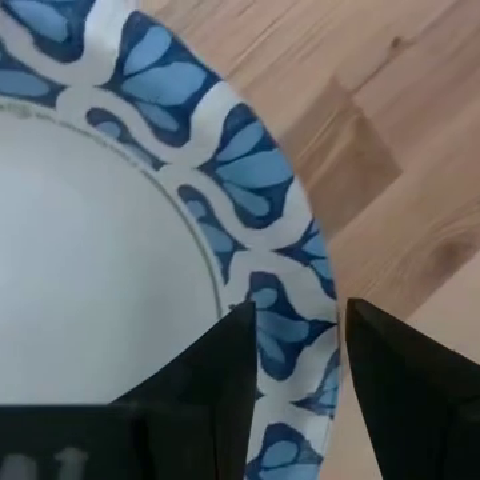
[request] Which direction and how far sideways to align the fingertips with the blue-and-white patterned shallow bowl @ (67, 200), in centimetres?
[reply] 6.7 to the left
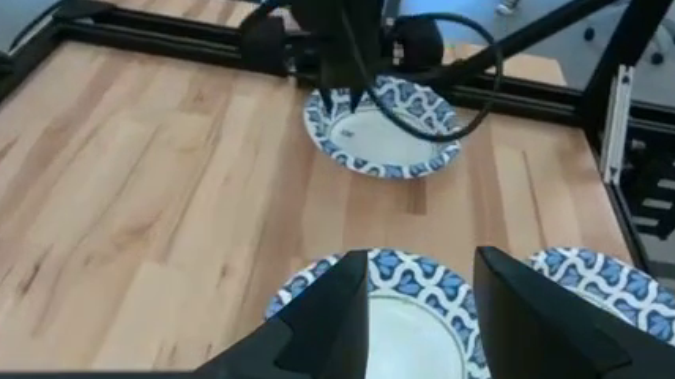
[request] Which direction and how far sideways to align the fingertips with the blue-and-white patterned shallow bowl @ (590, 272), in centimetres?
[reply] 20.1 to the right
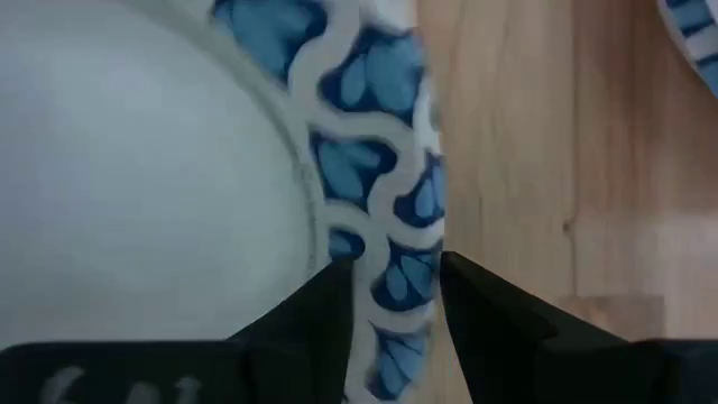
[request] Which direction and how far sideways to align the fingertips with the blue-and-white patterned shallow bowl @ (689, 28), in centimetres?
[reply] 9.7 to the right
